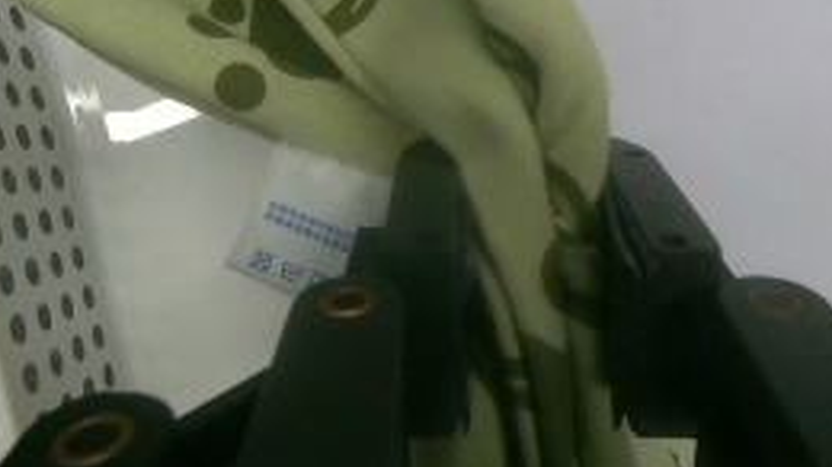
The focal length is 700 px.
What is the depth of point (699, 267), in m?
0.076
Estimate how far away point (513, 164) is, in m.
0.089
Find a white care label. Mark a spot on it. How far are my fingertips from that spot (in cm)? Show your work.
Where the fingertips would meet: at (517, 190), depth ~ 11.2 cm
White care label: at (296, 241), depth ~ 12.3 cm
Ahead = object depth - fingertip depth = 12.3 - 11.2 = 1.1 cm
Right of the fingertips ~ -3.8 cm
Down from the fingertips ~ 1.0 cm
Total distance = sqrt(ahead**2 + right**2 + down**2) = sqrt(1.1**2 + (-3.8)**2 + 1.0**2) = 4.1 cm
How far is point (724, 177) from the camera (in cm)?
29.9
